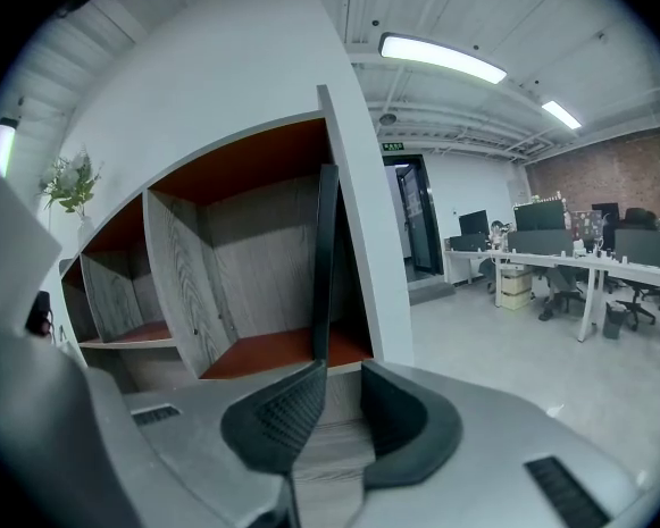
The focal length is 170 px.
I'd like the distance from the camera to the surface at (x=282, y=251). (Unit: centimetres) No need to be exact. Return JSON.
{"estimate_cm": 29}

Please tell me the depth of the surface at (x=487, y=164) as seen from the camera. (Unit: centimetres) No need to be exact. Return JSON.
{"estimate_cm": 251}

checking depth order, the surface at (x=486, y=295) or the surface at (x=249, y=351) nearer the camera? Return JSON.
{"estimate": "surface at (x=249, y=351)"}

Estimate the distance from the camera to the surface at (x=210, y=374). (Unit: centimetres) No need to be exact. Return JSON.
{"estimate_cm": 19}

